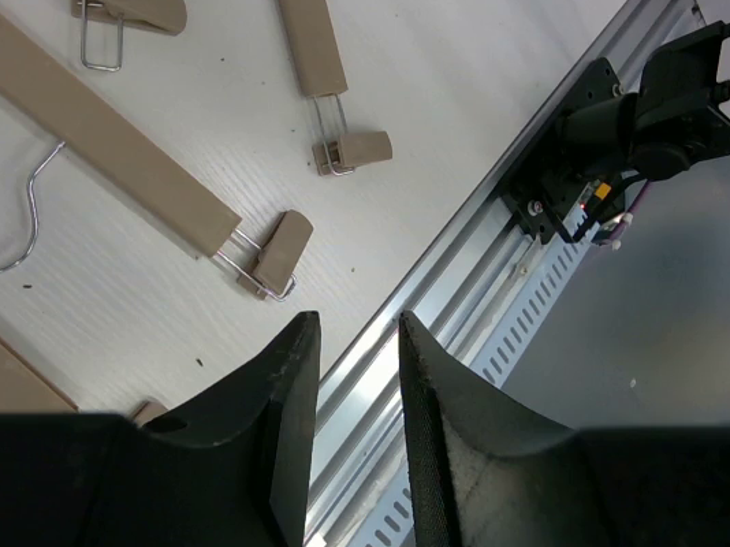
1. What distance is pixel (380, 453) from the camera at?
14.6 inches
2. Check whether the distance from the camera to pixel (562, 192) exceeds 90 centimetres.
no
